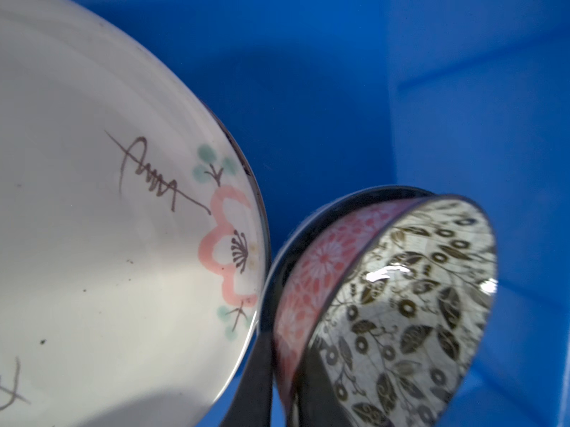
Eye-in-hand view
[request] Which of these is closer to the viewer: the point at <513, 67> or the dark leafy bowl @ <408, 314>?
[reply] point at <513, 67>
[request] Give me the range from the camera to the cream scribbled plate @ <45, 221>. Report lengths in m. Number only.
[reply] 0.098
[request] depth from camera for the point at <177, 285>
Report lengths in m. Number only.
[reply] 0.118
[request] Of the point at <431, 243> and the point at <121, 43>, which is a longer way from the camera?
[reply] point at <431, 243>
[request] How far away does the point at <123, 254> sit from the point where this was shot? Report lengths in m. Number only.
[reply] 0.109
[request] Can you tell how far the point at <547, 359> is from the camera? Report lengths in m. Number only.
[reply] 0.109
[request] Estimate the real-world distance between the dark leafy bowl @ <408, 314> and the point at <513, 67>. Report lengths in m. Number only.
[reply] 0.116
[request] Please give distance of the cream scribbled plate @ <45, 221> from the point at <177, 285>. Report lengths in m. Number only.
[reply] 0.059
